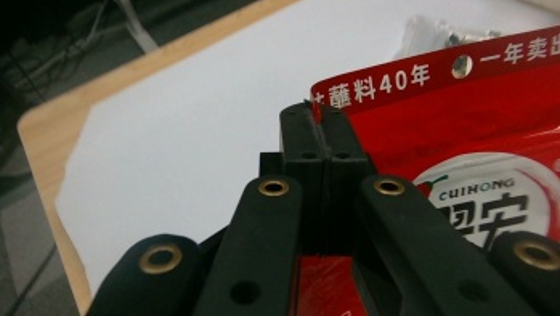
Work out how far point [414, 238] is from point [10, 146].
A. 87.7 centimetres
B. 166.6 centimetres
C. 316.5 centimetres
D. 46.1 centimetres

B

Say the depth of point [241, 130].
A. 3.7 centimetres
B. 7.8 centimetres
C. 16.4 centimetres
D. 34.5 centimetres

D

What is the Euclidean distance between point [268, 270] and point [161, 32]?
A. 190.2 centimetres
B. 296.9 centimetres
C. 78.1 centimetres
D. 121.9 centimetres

A

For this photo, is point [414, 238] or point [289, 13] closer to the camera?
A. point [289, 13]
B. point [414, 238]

B

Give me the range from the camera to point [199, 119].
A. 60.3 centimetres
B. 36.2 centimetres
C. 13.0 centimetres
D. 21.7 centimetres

B

